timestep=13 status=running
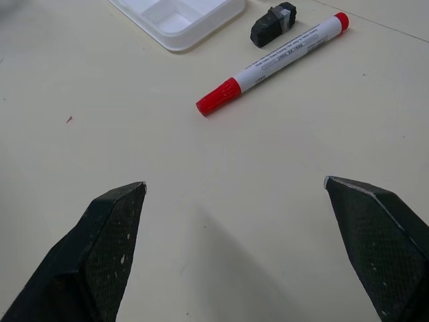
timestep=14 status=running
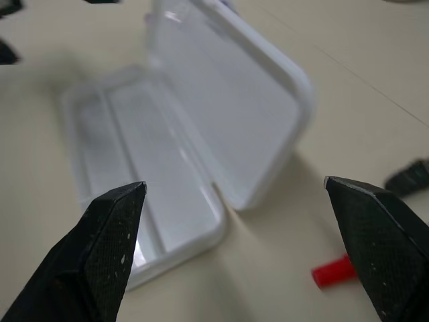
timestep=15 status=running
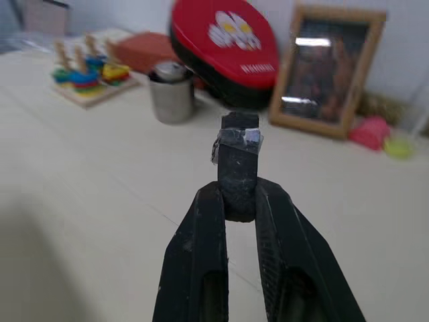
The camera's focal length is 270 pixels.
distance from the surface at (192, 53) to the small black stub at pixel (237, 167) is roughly 39.4 centimeters
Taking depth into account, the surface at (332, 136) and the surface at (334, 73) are 10.7 centimeters apart.
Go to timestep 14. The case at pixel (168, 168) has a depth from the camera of 22.1 centimeters.
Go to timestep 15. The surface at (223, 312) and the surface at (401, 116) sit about 54.2 centimeters from each other.
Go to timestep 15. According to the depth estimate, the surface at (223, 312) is 6.1 centimeters from the camera.
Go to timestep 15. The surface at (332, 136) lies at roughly 45.7 centimeters from the camera.
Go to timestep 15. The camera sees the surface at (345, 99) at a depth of 41.9 centimeters.
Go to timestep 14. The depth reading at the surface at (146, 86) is 28.7 centimeters.
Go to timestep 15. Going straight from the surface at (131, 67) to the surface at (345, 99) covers 45.7 centimeters.
